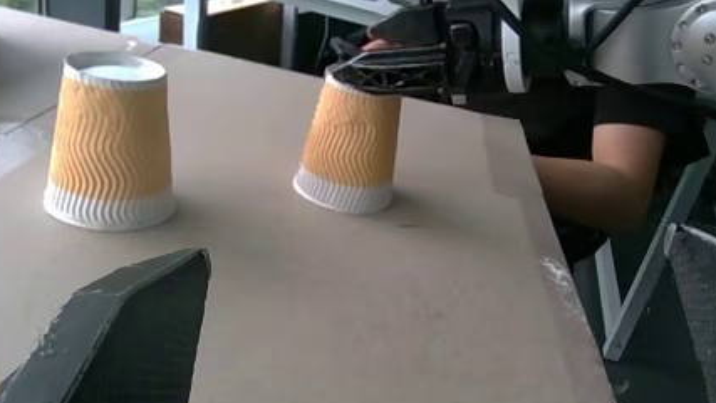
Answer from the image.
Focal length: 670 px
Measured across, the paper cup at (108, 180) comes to 0.059 m.
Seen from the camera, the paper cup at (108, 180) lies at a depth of 0.356 m.
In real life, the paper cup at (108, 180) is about 0.100 m long.
